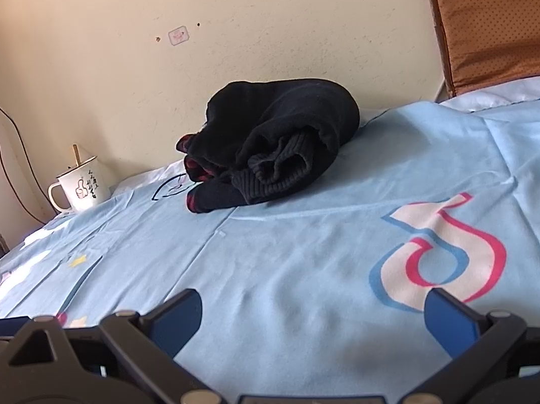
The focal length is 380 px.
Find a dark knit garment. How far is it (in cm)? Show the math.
Pixel: (265, 140)
Endpoints: (184, 153), (358, 123)
Apparent size = √((358 − 184)² + (153 − 123)²) = 177 px
True size ≈ 17.3 cm
Distance from the camera = focal length × true size / apparent size = 380 × 17.3 / 177 = 37.1 cm
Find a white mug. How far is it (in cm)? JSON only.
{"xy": [86, 184], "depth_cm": 57.3}
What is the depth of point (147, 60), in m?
0.526
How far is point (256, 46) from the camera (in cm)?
48.6
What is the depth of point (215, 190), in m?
0.363
